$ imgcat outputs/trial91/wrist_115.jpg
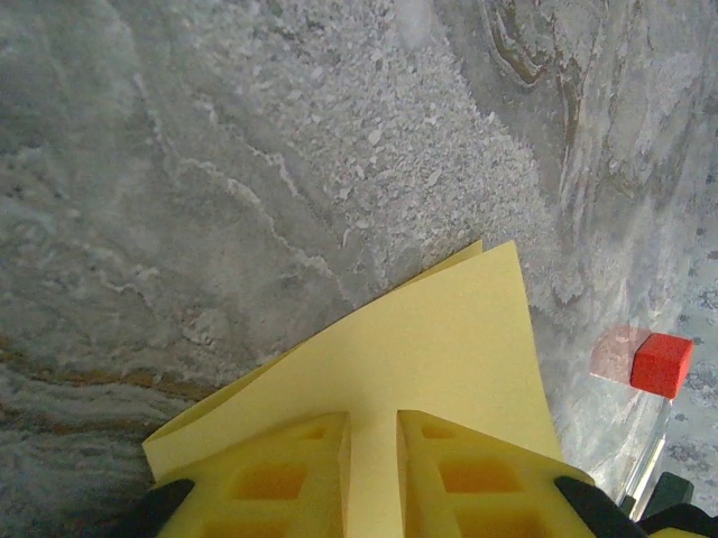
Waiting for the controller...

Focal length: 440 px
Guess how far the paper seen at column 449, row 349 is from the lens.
11.8cm

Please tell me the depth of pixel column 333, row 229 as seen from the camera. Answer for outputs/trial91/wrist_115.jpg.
8.5cm

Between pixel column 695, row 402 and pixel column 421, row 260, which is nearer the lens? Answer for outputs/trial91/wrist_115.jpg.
Pixel column 421, row 260

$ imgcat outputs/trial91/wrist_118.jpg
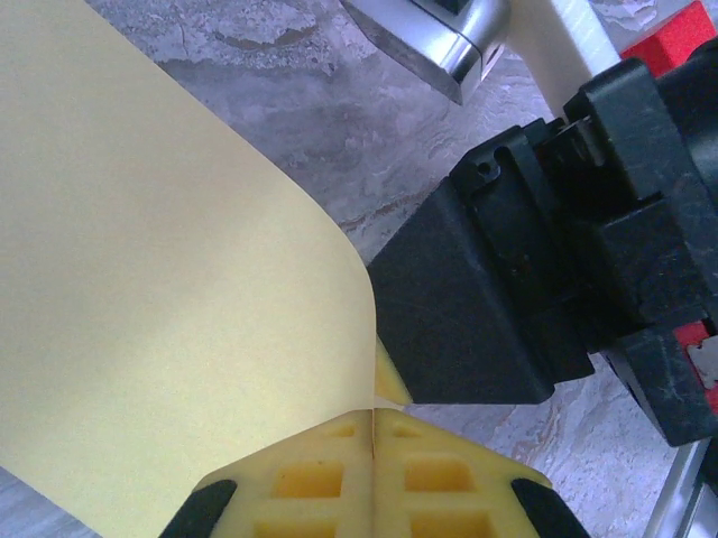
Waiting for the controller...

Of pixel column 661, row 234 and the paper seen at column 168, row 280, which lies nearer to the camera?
Pixel column 661, row 234

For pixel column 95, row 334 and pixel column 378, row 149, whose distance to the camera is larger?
Pixel column 378, row 149

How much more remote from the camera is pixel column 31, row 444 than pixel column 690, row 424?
3.0cm

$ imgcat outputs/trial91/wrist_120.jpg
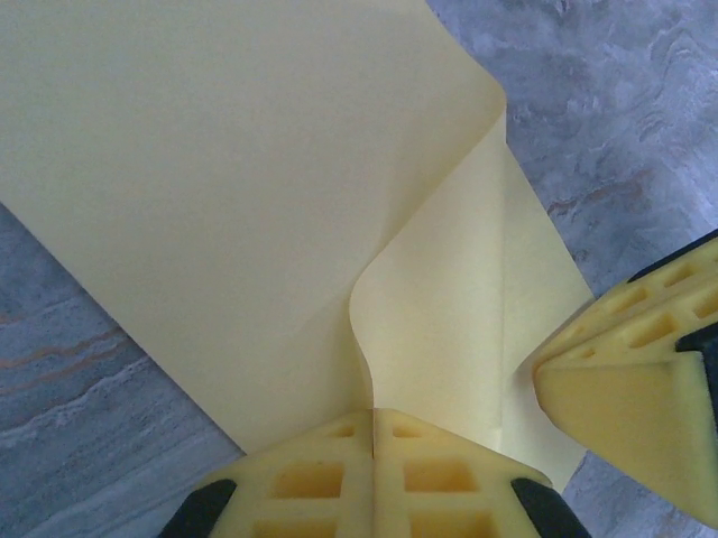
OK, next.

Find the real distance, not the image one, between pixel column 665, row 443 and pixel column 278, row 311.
7.8cm

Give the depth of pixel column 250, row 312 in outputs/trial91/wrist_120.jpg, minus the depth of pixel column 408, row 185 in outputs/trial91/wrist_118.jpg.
-9.0cm

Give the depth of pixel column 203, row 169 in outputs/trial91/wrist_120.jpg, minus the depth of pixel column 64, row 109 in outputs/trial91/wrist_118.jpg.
-4.5cm

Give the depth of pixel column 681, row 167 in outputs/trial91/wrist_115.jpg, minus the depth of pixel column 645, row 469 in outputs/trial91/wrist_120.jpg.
24.7cm

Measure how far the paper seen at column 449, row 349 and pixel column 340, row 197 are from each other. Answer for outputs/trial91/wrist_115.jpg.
5.6cm

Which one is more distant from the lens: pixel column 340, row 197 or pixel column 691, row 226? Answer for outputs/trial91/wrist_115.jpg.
Pixel column 691, row 226

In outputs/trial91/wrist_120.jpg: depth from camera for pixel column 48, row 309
7.0cm

